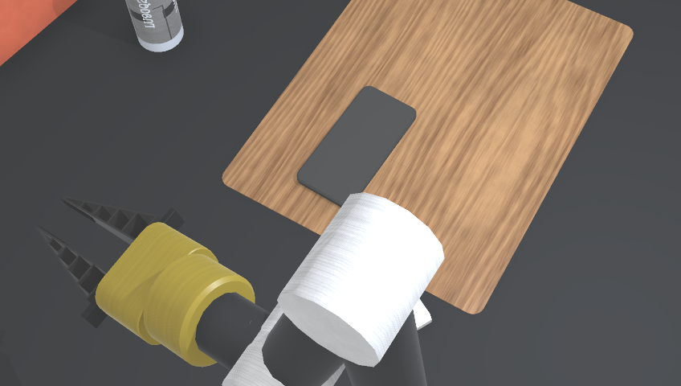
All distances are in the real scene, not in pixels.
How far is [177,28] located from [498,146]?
1.253 feet

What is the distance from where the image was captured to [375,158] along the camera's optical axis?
3.250 ft

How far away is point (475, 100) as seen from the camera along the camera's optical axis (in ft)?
3.391

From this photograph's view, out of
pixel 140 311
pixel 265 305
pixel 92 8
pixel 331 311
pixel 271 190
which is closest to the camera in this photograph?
pixel 331 311

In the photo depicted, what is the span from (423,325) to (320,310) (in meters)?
0.441

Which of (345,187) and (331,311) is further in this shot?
(345,187)

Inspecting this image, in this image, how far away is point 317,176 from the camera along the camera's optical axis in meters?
0.981

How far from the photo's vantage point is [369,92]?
103.1cm

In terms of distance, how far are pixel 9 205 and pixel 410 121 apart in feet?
1.419

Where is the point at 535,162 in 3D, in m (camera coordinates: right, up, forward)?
(0.206, 0.033, 0.996)

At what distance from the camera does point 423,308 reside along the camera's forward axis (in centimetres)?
91.0

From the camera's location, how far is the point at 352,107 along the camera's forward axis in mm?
1022

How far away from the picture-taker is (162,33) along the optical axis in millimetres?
1046

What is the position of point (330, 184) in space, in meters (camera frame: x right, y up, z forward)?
(-0.010, 0.009, 0.977)

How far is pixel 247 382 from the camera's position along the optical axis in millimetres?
608

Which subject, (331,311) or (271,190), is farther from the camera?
(271,190)

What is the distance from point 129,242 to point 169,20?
1.168ft
